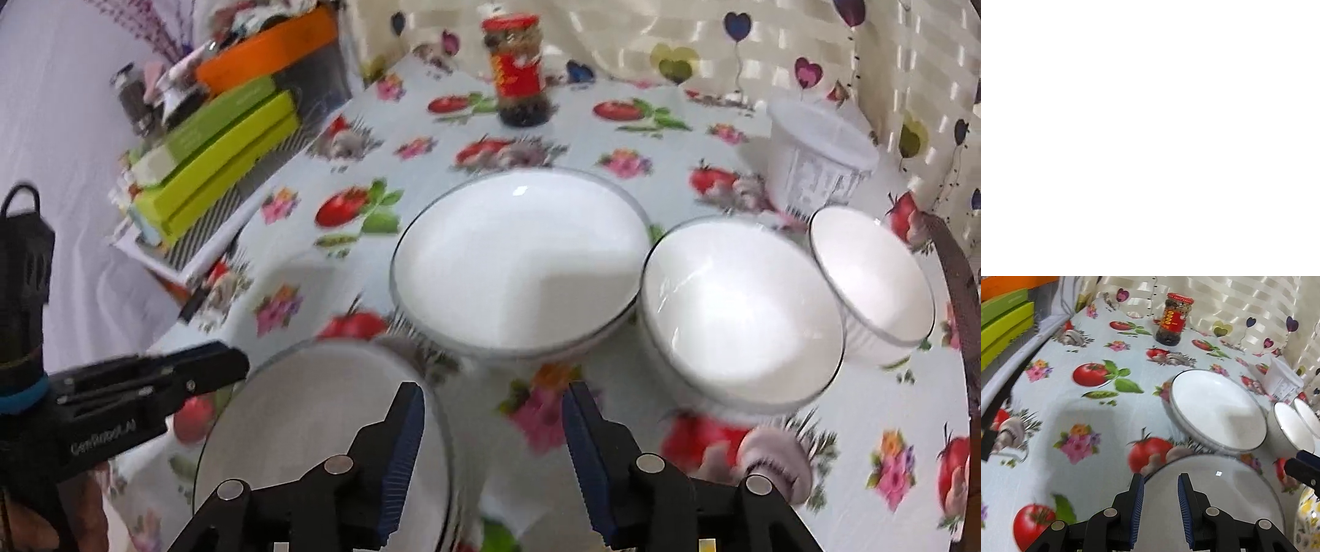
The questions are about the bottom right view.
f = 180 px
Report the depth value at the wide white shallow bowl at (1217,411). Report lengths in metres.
Approximately 0.291 m.

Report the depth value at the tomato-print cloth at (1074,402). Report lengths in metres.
Approximately 0.240 m.

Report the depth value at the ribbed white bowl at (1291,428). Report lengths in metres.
Approximately 0.269 m.

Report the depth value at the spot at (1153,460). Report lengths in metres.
Approximately 0.206 m.

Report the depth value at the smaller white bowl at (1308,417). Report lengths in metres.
Approximately 0.311 m.

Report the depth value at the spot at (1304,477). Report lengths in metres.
Approximately 0.111 m.

